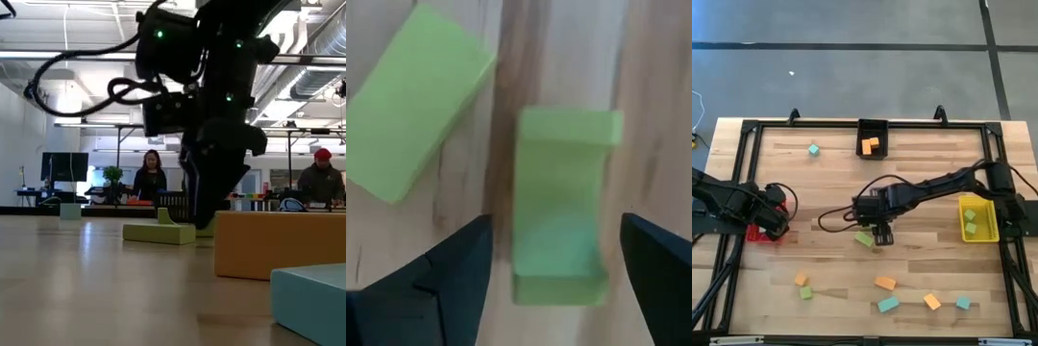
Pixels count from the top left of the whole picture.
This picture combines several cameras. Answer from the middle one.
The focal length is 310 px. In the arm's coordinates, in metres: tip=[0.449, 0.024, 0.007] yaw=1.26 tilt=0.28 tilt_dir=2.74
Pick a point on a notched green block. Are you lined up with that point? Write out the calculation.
Notched green block: pixel (560, 201)
Where the gripper would land: (561, 227)
Gap right in the image ≈ 0.000 m
Gap up in the image ≈ 0.009 m
Image right, in the arm's axes = (cos(yaw), sin(yaw)) = (cos(1.26), sin(1.26)) = (0.306, 0.952)
Image up, in the arm's axes = (-sin(yaw), cos(yaw)) = (-0.952, 0.306)
Move = gap right × image right + gap up × image up = 0.000 × (0.306, 0.952) + 0.009 × (-0.952, 0.306) = (-0.009, 0.003) m
Target = tip + move = (0.449, 0.024) + (-0.009, 0.003) = (0.440, 0.027) m
Length of the move = √((-0.009)² + 0.003²) = 0.009 m
Lined up (within 0.02 m)? 0.009 < 0.02, so yes
